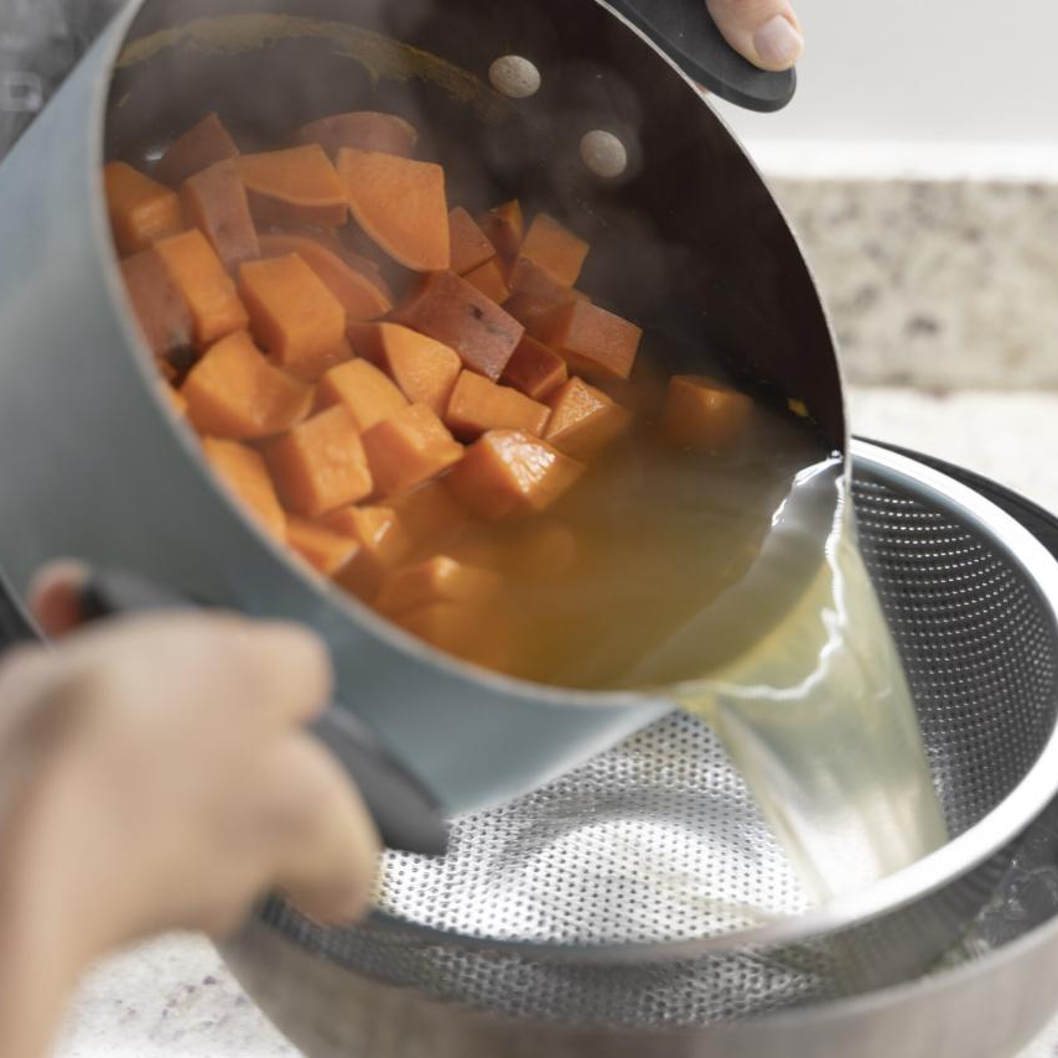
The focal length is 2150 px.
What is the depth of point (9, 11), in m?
0.592
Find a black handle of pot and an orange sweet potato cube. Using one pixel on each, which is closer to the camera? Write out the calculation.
Black handle of pot: at (331, 727), depth ~ 38.3 cm
Orange sweet potato cube: at (512, 475), depth ~ 51.0 cm
Comparison: 38.3 < 51.0
Closer: black handle of pot
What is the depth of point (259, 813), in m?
0.348
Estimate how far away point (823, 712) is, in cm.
50.9
